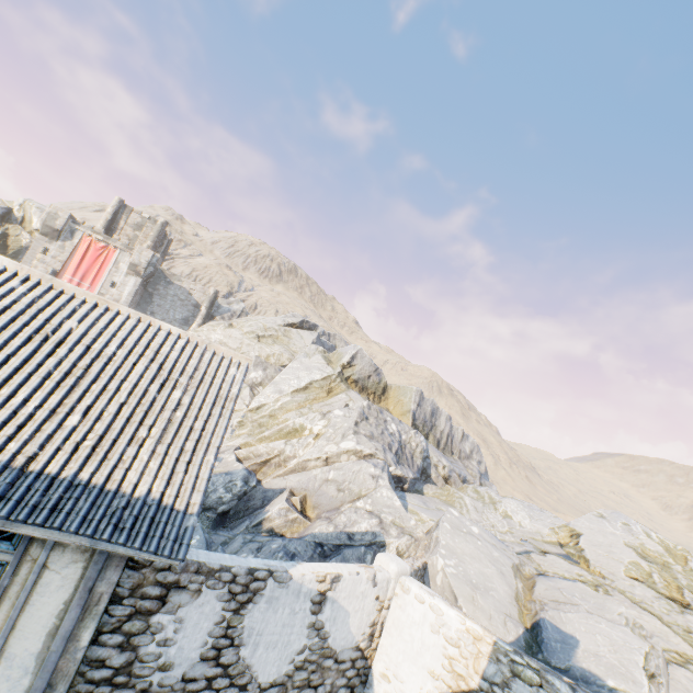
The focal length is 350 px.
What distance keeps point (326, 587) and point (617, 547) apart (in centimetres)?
1367

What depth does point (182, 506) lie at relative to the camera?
16.9ft

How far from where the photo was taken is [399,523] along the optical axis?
505 inches

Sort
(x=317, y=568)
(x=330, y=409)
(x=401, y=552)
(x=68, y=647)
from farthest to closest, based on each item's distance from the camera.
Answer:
(x=330, y=409) > (x=401, y=552) > (x=317, y=568) > (x=68, y=647)

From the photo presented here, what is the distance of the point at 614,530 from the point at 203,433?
61.0 ft

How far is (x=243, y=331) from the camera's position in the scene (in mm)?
36915

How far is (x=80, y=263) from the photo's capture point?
32721 millimetres

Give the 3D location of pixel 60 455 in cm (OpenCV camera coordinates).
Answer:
(-394, 152, 482)

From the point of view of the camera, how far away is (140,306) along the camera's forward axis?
37.1m

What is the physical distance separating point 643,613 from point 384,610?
28.1ft

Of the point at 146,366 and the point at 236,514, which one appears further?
the point at 236,514

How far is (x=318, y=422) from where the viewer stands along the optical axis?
65.9 ft

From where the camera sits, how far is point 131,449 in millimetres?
5342

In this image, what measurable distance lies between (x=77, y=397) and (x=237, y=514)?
491 inches

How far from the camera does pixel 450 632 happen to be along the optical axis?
7.50m

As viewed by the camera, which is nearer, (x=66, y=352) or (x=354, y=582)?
(x=66, y=352)

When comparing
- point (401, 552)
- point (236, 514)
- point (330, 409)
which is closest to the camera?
point (401, 552)

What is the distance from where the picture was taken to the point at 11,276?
6.09 metres

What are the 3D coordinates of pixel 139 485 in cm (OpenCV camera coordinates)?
(-300, 202, 507)

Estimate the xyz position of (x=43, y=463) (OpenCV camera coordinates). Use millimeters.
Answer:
(-4008, 1554, 4621)

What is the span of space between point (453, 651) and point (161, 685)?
5588 mm

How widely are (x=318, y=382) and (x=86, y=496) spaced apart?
24048mm

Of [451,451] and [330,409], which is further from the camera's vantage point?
[451,451]
